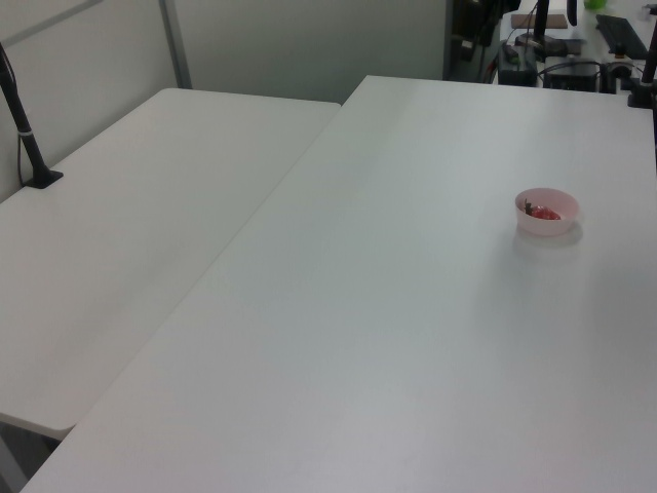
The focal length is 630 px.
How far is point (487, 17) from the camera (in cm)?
103.2
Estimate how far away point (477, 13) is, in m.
1.000
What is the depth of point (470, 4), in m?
1.000
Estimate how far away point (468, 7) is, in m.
1.003
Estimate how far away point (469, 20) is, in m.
1.010
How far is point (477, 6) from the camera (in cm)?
99.6
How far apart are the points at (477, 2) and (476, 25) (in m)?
0.034
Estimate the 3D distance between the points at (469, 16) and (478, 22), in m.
0.017
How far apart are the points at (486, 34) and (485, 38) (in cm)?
0.7
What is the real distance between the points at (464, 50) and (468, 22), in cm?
5.5
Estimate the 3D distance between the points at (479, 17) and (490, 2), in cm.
4.3
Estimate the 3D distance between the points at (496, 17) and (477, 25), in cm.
10.2
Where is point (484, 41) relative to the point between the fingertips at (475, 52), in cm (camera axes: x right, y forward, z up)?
2.1, 2.7, 2.9
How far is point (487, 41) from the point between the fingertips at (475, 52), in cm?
4.5
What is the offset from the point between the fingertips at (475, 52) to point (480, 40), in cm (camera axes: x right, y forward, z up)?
1.6, 2.9, 3.1
